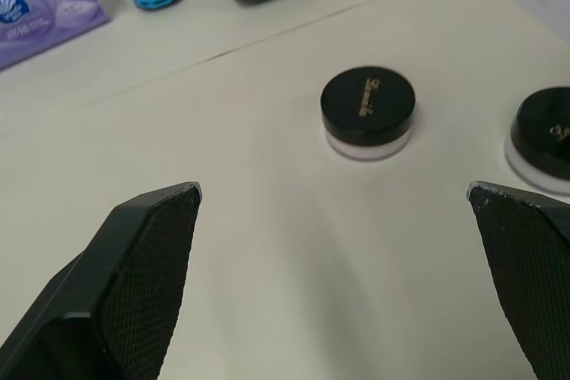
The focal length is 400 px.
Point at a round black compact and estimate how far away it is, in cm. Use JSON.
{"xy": [565, 140], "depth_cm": 18.1}
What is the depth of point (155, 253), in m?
0.072
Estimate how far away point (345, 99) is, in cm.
21.5
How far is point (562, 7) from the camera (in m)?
0.251
